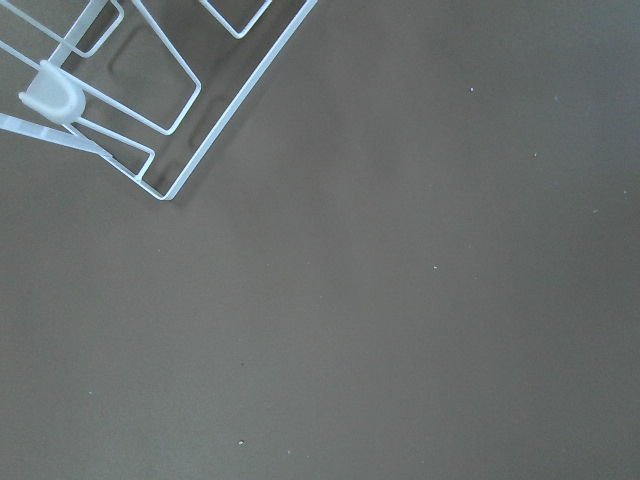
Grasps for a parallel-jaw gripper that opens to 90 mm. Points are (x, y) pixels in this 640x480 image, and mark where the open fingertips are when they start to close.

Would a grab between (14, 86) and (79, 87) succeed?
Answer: No

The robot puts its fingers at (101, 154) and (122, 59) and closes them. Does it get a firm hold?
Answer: No

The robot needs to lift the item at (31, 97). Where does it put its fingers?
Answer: [[46, 131], [85, 63]]

